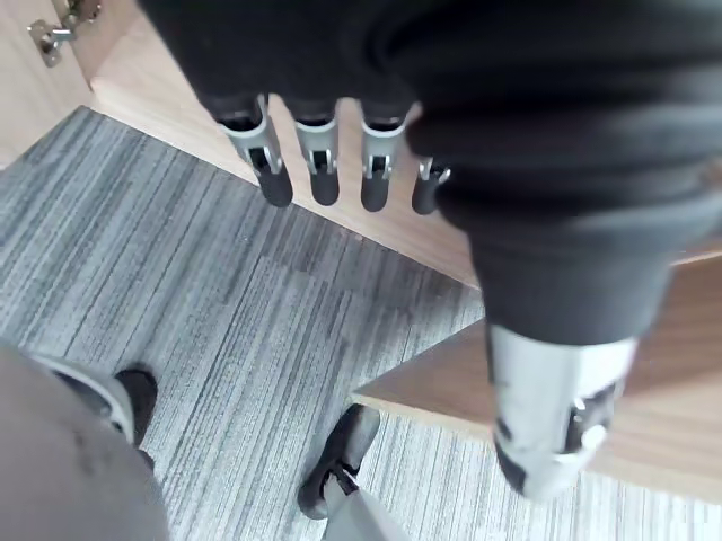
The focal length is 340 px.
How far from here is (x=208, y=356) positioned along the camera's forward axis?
1.667 ft

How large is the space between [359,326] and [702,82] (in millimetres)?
593

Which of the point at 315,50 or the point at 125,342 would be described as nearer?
the point at 315,50

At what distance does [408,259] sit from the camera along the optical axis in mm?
691

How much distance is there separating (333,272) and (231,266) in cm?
17.0

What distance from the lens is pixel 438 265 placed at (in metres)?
0.704

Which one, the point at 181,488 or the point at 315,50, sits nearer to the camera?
the point at 315,50

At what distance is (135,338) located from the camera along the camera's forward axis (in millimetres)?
474

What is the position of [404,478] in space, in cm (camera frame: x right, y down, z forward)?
(5.9, 34.9, 59.9)

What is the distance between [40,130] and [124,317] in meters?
0.255

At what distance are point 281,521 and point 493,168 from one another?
1.997 ft

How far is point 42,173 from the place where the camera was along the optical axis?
0.465 metres

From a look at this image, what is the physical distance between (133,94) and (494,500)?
0.919m

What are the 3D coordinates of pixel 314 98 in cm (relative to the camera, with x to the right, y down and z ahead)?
(-1.1, -3.6, 6.7)

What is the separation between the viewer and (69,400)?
0.110 meters

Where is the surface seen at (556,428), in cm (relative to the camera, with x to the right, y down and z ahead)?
(3.3, 2.7, 6.1)

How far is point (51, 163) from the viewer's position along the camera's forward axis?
47.1 centimetres

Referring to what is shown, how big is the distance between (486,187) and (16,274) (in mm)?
607

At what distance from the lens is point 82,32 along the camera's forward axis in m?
0.394

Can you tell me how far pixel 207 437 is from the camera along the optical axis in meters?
0.487

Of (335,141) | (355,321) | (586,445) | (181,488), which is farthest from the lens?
(355,321)

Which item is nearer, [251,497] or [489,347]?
[489,347]

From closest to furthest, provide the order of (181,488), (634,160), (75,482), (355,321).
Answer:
(634,160) < (75,482) < (181,488) < (355,321)
